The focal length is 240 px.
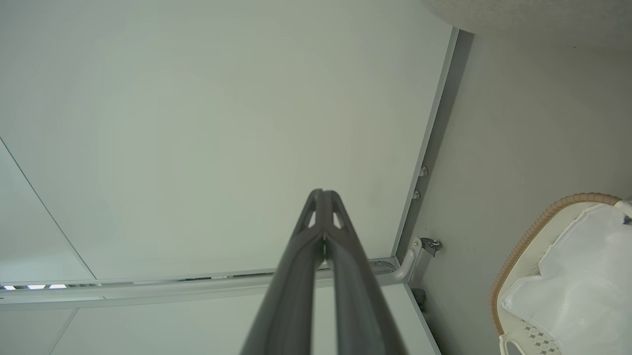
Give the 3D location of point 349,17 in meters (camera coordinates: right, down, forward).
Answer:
(0.075, -0.350, 0.523)

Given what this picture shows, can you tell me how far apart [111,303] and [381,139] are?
3.251 ft

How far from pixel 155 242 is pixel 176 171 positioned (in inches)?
11.92

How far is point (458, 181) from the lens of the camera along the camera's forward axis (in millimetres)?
660

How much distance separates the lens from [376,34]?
0.543m

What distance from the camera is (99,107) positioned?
0.562 metres

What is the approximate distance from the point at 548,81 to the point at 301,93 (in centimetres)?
48.8

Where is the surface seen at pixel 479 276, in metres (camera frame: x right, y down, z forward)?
(0.406, 0.246, 0.588)

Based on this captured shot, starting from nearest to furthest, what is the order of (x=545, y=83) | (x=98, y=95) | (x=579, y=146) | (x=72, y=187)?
(x=579, y=146)
(x=545, y=83)
(x=98, y=95)
(x=72, y=187)

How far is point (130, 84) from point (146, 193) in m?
0.307

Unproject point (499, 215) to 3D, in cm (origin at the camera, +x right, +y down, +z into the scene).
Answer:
(40.7, 8.4, 52.5)

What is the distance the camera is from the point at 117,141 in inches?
23.95

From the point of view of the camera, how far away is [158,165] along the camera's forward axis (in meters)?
0.656

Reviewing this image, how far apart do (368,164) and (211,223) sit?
53.0 cm

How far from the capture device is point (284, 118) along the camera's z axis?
24.84 inches

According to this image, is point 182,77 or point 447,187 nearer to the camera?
point 182,77

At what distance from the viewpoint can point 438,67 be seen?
0.590 m

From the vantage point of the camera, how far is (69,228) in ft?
2.369

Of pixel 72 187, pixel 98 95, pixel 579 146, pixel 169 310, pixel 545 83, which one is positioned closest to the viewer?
pixel 579 146

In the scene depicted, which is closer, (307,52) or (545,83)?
(545,83)

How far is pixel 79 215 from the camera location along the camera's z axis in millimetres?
702

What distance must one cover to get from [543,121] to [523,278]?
11.14 inches

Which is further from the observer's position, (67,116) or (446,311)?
(446,311)
